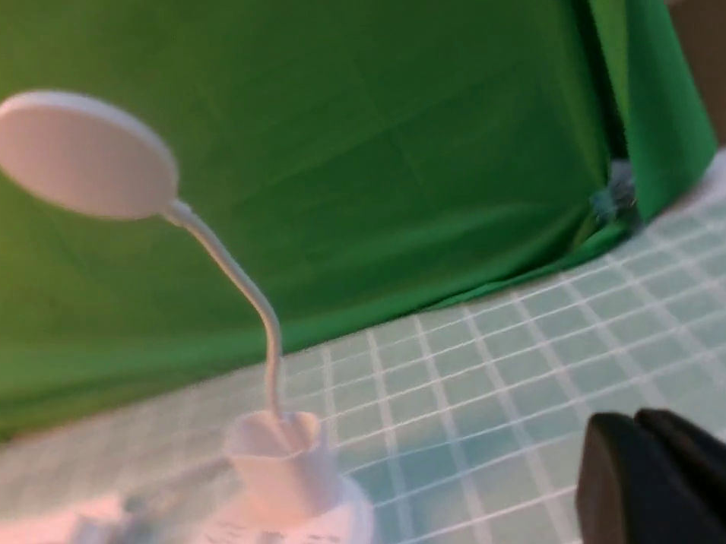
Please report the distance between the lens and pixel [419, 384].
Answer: 59.3cm
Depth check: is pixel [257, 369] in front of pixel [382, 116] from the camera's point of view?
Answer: no
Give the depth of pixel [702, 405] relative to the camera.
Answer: 47.3cm
